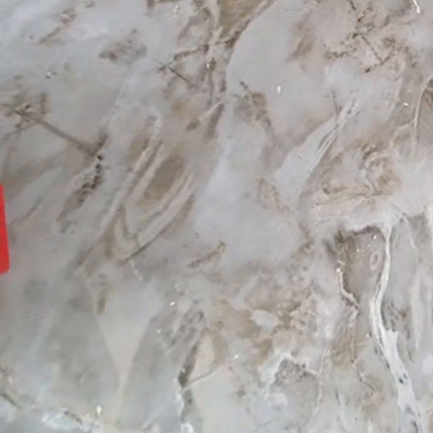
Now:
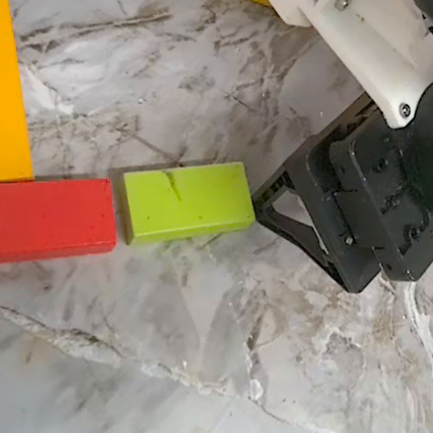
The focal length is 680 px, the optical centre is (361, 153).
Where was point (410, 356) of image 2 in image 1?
[373, 382]
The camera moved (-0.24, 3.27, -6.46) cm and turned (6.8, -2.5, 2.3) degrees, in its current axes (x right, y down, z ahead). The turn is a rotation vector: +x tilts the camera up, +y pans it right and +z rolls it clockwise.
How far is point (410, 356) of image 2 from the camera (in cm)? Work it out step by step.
Same point in image 1: (373, 382)
Lens distortion: small, but non-square pixels can throw off triangulation
Estimated depth: about 36.7 cm
